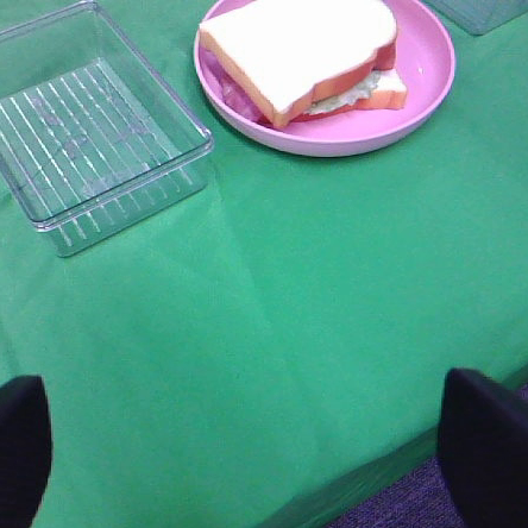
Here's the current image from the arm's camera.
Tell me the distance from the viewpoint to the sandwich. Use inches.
Approximately 18.3 inches.
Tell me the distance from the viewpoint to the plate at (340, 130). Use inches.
Approximately 18.3 inches.
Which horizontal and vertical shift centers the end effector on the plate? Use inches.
Right: 3.3 inches, up: 0.1 inches.
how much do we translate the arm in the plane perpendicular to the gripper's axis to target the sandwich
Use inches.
Right: 2.1 inches, up: 2.5 inches.
